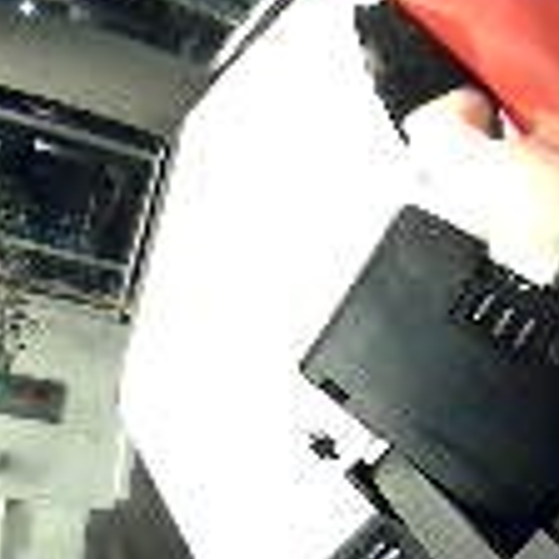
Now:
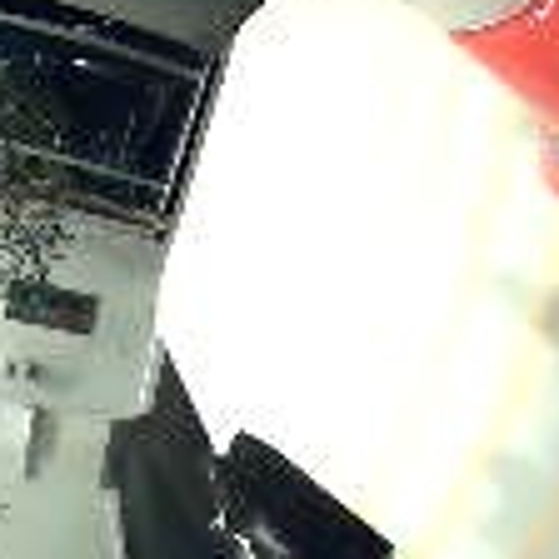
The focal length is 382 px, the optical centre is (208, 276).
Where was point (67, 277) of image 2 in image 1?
[31, 364]
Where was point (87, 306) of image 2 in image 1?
[53, 394]
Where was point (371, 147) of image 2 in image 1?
[318, 231]
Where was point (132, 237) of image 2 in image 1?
[97, 321]
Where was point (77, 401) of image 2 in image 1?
[50, 491]
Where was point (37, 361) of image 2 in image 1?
[5, 451]
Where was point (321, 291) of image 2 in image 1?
[282, 379]
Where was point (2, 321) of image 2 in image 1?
out of view
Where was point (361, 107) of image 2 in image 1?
[306, 191]
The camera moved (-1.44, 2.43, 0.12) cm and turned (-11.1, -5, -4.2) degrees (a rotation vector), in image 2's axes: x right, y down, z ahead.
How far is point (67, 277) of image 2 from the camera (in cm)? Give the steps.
In image 1: (31, 364)
Lens distortion: too large to triangulate
Depth by eye ≈ 293.4 cm
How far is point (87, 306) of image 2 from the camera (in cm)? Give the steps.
In image 1: (53, 394)
Lens distortion: too large to triangulate
Depth by eye ≈ 298.8 cm
